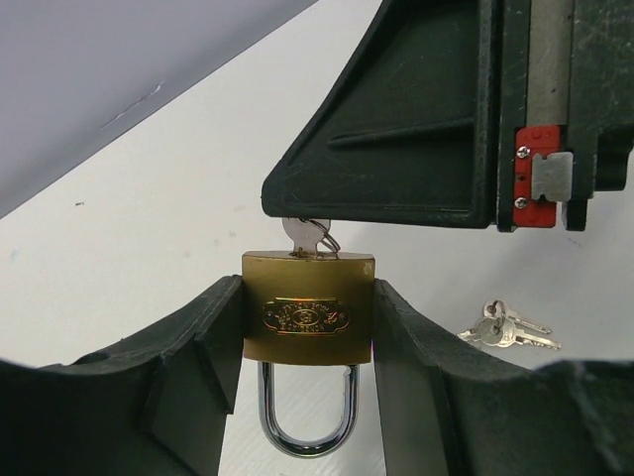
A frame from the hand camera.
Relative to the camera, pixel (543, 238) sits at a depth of 29.2 cm.
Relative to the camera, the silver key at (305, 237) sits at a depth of 14.0 cm.
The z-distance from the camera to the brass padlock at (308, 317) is 13.4 cm.
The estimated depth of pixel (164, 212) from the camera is 40.5 cm.
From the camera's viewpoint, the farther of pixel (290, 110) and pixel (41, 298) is pixel (290, 110).
